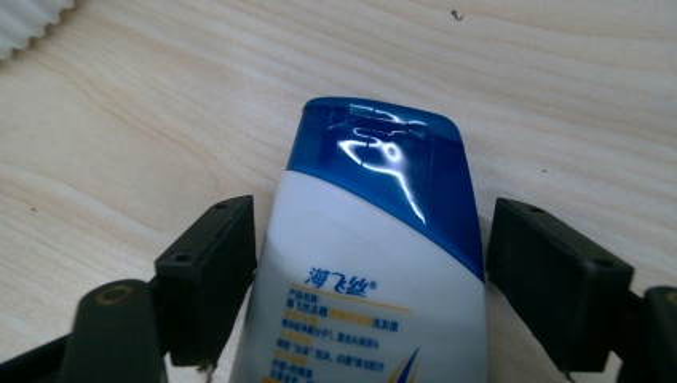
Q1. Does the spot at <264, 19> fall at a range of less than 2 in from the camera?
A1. no

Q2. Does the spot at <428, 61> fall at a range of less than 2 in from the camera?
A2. no

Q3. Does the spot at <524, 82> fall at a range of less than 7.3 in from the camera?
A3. yes

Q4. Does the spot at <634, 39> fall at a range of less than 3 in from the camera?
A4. no

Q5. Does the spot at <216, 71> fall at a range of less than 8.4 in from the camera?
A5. yes

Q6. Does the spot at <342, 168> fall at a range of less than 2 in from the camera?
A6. no

